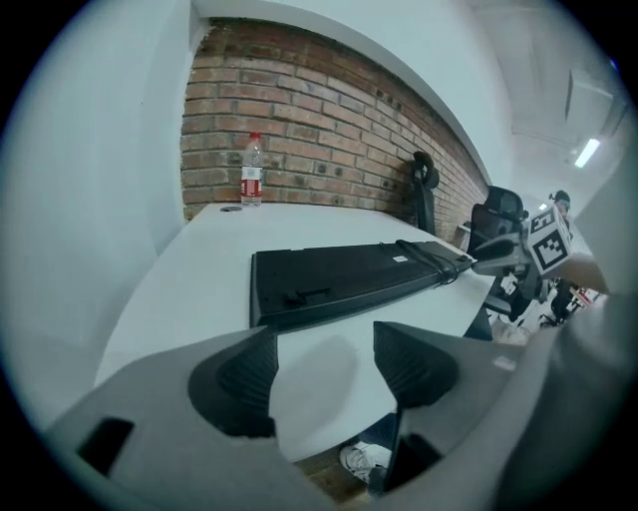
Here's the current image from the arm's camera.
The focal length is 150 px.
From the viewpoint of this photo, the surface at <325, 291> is 151 mm away.
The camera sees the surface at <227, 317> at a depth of 124 mm.
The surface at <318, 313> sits 135 mm from the camera.
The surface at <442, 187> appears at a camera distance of 930 mm.
